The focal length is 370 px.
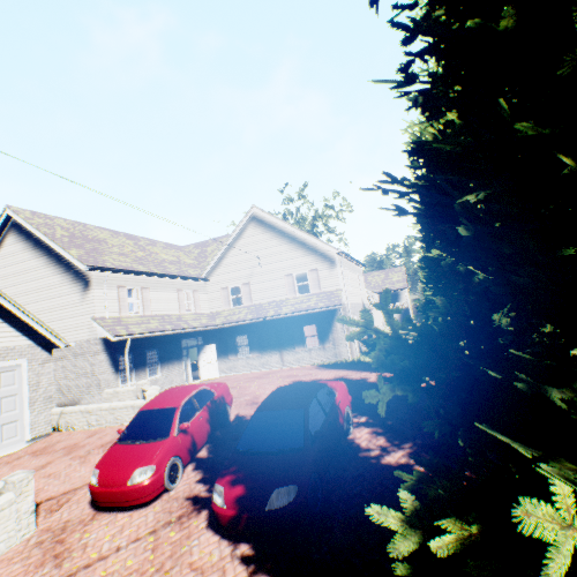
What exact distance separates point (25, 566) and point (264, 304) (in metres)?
18.8

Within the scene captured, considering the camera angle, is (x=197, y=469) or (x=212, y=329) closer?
(x=197, y=469)

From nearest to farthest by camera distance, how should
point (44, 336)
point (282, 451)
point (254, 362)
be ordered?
1. point (282, 451)
2. point (44, 336)
3. point (254, 362)

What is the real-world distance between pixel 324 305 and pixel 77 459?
1505cm

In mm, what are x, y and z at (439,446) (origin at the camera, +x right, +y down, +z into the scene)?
(3394, 3533, 8622)

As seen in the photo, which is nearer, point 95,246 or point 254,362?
point 95,246

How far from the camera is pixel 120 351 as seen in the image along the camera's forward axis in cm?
1876

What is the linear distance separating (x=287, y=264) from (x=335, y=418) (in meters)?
16.8

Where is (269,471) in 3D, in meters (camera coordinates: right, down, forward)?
(-0.36, 3.39, 7.07)

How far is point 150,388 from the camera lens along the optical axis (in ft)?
48.3

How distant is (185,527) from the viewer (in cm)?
756

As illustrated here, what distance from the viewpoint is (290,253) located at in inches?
987

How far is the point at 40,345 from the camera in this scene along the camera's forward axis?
588 inches

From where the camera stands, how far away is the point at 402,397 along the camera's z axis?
12.0 m

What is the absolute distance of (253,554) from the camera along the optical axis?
6.49 meters

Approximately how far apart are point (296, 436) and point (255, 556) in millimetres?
2078

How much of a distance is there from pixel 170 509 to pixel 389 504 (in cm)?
465

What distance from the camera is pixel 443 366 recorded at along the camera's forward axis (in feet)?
10.6

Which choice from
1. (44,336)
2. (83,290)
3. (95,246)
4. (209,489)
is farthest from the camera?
(95,246)

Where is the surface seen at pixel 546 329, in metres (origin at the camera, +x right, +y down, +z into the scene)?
(4.56, 0.71, 6.67)

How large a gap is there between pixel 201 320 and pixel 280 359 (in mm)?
5930

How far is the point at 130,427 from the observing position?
10.0 metres

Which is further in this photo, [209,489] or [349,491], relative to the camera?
[209,489]
